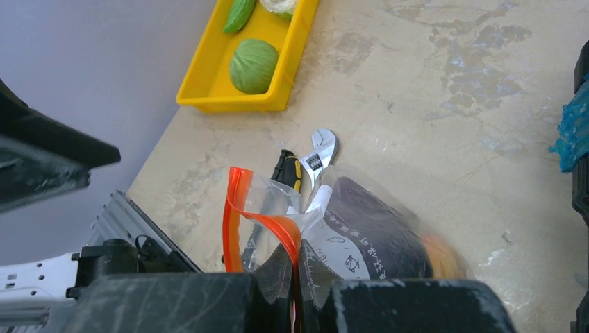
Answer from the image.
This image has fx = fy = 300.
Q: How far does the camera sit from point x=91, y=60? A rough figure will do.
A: Around 57 cm.
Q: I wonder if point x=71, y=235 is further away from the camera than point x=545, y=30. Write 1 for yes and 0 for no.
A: 1
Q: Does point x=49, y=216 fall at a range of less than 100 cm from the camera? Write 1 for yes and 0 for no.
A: 1
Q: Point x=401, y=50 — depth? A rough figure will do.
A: Around 47 cm.
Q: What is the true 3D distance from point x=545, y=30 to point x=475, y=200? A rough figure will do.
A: Around 24 cm.
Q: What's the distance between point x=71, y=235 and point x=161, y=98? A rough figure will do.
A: Around 36 cm.
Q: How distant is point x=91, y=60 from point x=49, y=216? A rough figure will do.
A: Around 33 cm.
